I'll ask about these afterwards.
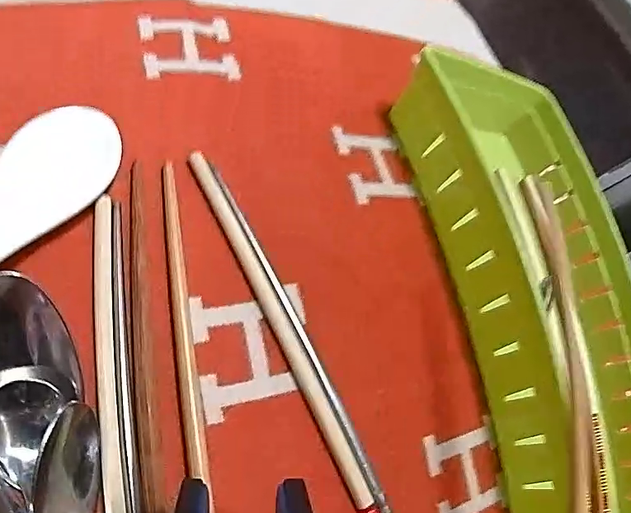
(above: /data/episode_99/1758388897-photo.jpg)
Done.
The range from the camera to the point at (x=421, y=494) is 186 mm.
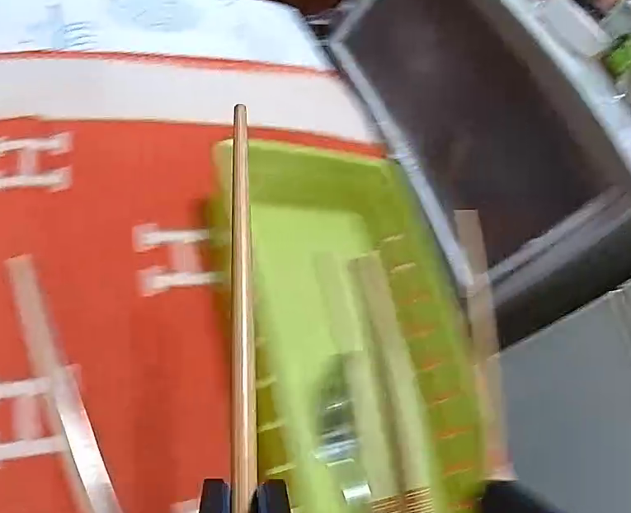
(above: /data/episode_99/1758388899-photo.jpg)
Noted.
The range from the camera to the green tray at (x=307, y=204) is 333 mm.
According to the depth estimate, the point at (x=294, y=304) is 290 mm from the camera.
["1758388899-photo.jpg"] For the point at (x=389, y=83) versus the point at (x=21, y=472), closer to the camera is the point at (x=21, y=472).
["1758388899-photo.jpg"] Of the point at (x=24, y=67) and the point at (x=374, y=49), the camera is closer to the point at (x=24, y=67).
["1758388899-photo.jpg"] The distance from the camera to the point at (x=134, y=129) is 308 mm.
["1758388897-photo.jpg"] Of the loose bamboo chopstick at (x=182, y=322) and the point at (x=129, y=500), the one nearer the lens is the point at (x=129, y=500).
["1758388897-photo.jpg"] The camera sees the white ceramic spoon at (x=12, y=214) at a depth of 147 mm.
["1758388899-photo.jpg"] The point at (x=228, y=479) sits 219 mm from the camera.
